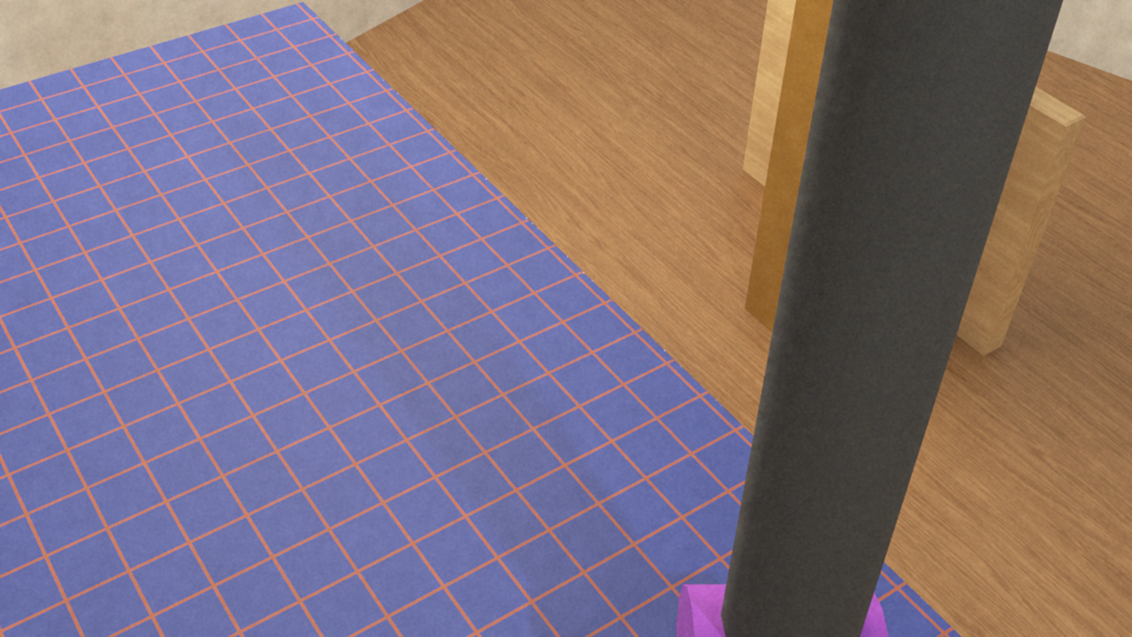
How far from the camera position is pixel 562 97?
9.426 feet

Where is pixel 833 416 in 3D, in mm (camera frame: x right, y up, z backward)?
(98, -36, -455)

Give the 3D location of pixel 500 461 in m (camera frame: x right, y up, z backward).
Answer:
(-0.046, -0.102, -0.886)

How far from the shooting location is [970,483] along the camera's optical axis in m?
2.060

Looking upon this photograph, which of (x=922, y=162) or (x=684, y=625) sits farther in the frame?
(x=684, y=625)

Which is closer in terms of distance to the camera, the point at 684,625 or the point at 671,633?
the point at 684,625

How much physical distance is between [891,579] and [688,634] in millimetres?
260

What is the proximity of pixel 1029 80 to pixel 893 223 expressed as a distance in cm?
5.9

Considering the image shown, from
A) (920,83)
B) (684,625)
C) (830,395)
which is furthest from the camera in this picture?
(684,625)

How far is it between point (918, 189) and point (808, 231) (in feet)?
0.153

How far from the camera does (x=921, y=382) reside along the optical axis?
0.445 m

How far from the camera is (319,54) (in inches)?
50.27

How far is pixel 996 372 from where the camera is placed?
2.252 m

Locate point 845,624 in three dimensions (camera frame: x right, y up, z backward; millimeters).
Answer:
(123, -134, -545)

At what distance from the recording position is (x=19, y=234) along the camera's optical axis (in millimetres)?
1056

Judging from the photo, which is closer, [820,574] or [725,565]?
[820,574]

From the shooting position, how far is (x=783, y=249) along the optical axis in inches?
85.83

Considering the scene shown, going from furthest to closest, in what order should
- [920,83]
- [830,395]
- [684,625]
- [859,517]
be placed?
[684,625]
[859,517]
[830,395]
[920,83]

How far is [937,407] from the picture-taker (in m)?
2.184

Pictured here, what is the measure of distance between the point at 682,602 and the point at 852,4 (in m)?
0.364

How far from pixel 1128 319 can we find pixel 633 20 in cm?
140.9

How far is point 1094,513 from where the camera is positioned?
2.020 meters

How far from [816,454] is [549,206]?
212.6 centimetres
